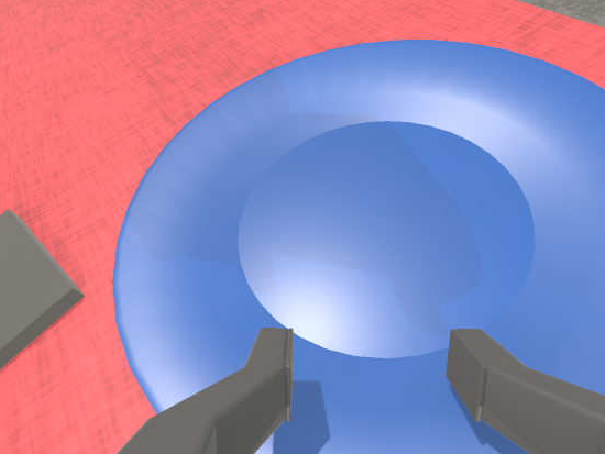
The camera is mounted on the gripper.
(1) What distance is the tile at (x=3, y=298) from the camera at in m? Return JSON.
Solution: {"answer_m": 0.171}
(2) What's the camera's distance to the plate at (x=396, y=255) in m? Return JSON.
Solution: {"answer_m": 0.152}
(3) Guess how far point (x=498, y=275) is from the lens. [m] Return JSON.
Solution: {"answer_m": 0.139}
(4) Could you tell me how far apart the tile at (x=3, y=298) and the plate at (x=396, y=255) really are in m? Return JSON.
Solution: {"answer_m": 0.182}
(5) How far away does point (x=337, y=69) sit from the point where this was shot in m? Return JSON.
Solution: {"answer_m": 0.215}
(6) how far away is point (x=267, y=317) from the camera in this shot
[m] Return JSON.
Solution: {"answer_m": 0.145}
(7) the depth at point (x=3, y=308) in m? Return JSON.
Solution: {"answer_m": 0.168}
